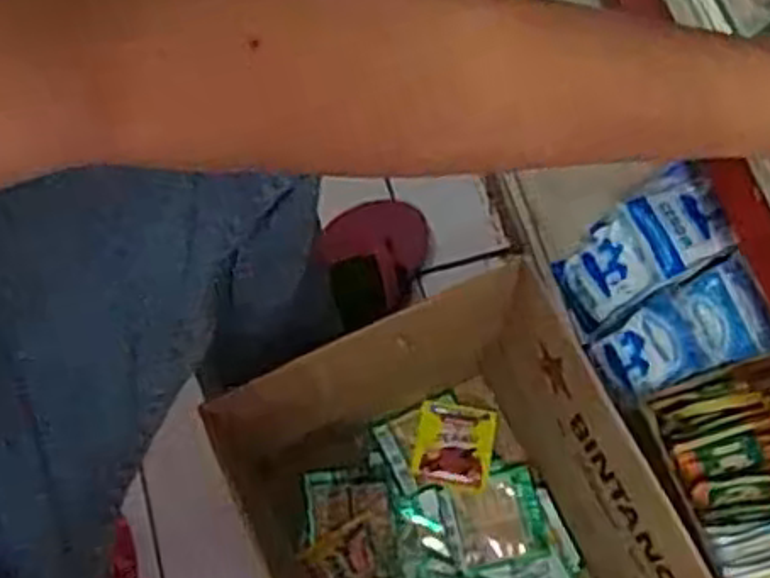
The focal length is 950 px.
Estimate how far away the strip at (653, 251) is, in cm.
84.4
